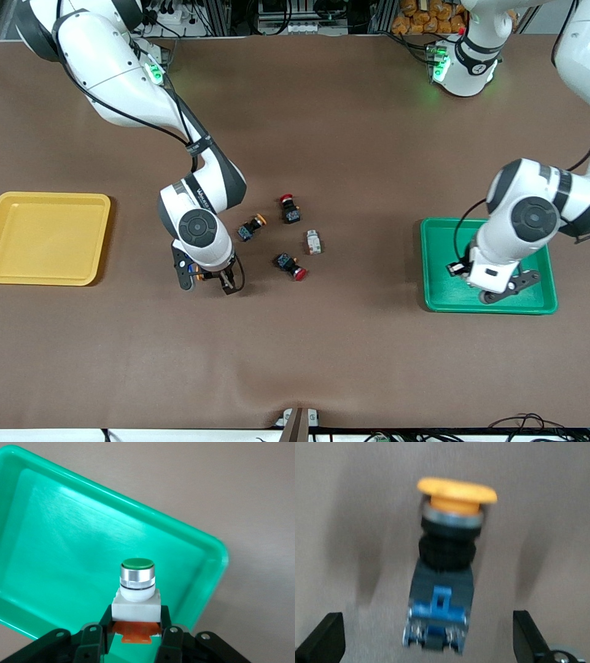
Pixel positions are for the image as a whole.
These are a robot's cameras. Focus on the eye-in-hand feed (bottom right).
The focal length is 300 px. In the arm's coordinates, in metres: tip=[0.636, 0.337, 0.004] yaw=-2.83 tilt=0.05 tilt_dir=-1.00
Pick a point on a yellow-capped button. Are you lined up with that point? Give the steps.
Yellow-capped button: pixel (445, 566)
Where the gripper would land: (428, 616)
Error right in the image ≈ 0.009 m
Error up in the image ≈ 0.035 m
Image right, in the arm's axes = (cos(yaw), sin(yaw)) = (cos(-2.83), sin(-2.83)) = (-0.952, -0.307)
Image up, in the arm's axes = (-sin(yaw), cos(yaw)) = (0.307, -0.952)
Move = error right × image right + error up × image up = 0.009 × (-0.952, -0.307) + 0.035 × (0.307, -0.952) = (0.002, -0.036) m
Target = tip + move = (0.636, 0.337) + (0.002, -0.036) = (0.638, 0.301) m
Distance to move = √(0.002² + (-0.036)²) = 0.036 m
Lined up (within 0.02 m)? 0.036 ≥ 0.02, so no
